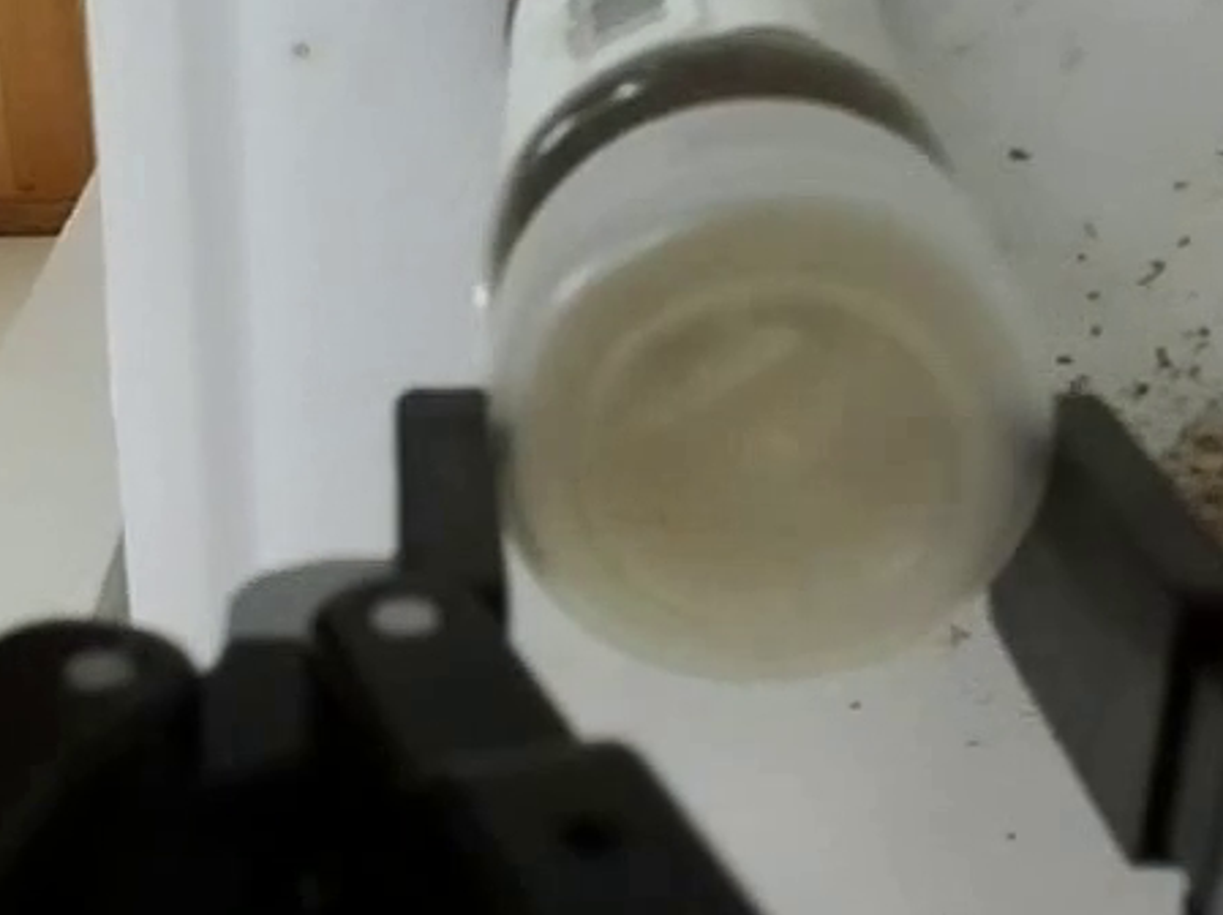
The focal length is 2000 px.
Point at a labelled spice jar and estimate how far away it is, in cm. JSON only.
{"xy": [755, 311], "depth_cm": 15.3}
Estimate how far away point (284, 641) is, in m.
0.131
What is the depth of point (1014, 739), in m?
0.309
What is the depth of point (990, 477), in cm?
15.6
